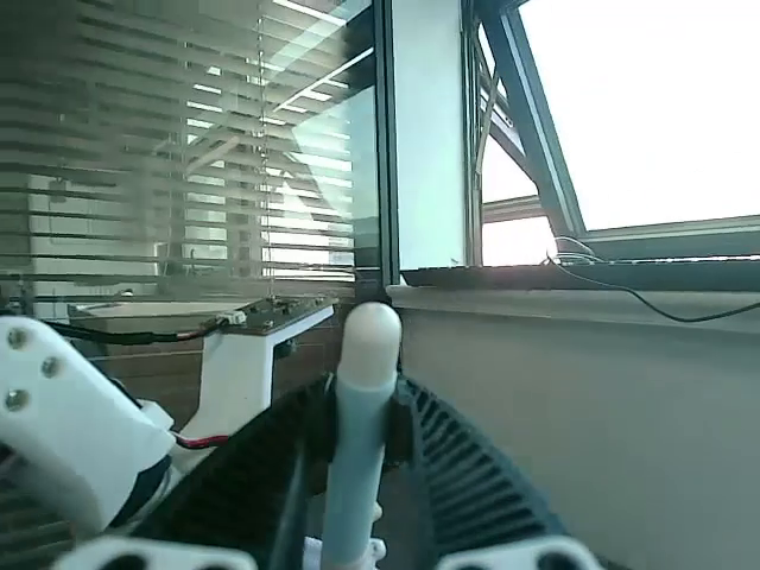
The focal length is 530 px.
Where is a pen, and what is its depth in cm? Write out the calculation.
Position in the image: (356, 416)
Edge pixels: (337, 434), (386, 439)
Apparent span = sqrt((386 - 337)^2 + (439 - 434)^2) = 49 px
Real span: about 1.2 cm
Distance from the camera = focal length * real span / apparent span = 530 * 1.2 / 49 = 13.0 cm
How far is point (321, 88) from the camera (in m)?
0.82
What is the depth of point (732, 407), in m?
0.44
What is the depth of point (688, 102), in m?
0.78
